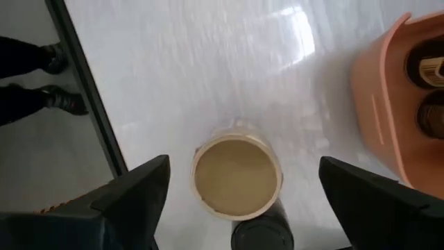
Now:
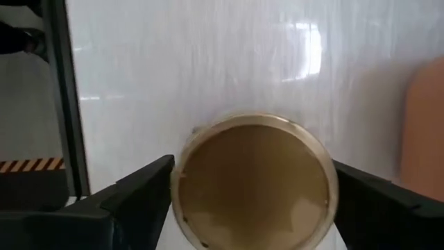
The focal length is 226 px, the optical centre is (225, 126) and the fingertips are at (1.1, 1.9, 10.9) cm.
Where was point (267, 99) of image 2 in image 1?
[262, 96]
